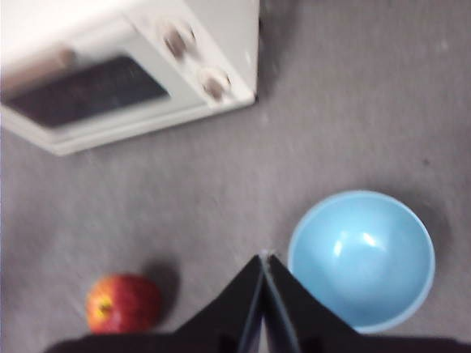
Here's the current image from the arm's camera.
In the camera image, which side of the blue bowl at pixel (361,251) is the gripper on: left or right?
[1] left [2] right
1
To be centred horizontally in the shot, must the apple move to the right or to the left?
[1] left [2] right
2
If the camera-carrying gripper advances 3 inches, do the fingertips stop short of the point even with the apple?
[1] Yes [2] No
1
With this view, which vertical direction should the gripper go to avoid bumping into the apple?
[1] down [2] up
2
